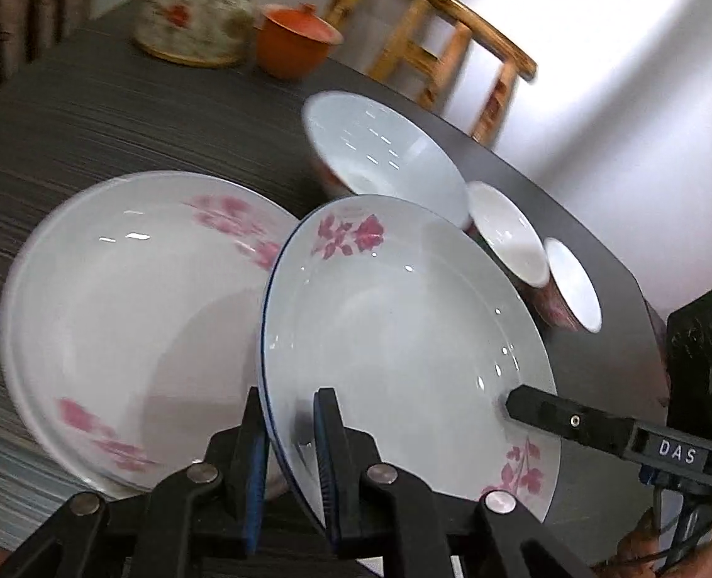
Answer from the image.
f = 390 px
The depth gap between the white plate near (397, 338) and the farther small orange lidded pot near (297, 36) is 14.2 centimeters.
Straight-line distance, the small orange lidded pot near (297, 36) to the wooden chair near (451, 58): 37.8 centimeters.
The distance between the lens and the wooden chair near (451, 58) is 58.0 centimeters.
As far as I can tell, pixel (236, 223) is 21.6 centimeters from the camera.
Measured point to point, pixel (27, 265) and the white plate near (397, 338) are 17.2 centimeters apart.
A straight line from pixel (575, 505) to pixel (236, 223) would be 39.9 centimeters long.
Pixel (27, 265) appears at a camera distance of 11.9 centimeters.
